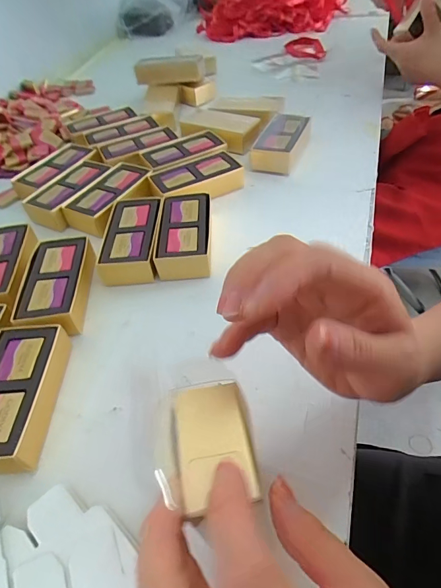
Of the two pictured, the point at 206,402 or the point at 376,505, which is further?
the point at 376,505

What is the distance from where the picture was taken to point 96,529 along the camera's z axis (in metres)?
0.236

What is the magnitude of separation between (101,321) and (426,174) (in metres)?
0.725

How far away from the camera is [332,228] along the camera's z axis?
45.0 centimetres

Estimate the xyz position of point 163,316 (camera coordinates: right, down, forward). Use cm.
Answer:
(-5.6, 2.2, 37.8)

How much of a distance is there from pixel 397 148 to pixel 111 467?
836 mm

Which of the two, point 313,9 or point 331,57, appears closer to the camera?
point 331,57

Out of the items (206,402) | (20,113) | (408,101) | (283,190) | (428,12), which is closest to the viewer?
(206,402)

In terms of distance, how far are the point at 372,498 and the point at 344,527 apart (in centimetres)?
20.6

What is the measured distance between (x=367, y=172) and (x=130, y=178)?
1.046 feet

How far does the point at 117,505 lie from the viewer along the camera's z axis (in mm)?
257

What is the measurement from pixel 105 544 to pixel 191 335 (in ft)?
0.572

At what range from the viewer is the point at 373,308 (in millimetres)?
184

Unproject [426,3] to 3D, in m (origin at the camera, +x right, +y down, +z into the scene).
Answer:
(0.317, -0.445, 0.587)

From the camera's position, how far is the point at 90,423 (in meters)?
0.305

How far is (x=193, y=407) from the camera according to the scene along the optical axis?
0.596 feet

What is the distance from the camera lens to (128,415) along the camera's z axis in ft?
1.009

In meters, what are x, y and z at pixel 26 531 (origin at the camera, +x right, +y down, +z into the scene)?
(-0.120, 0.147, 0.236)

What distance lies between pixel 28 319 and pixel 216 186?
27.4 cm

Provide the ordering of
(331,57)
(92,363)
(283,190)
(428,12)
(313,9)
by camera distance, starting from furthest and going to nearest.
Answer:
(313,9)
(331,57)
(428,12)
(283,190)
(92,363)

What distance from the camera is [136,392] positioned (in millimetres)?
322

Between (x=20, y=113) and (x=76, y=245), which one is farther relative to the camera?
(x=20, y=113)

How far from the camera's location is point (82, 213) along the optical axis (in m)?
0.455
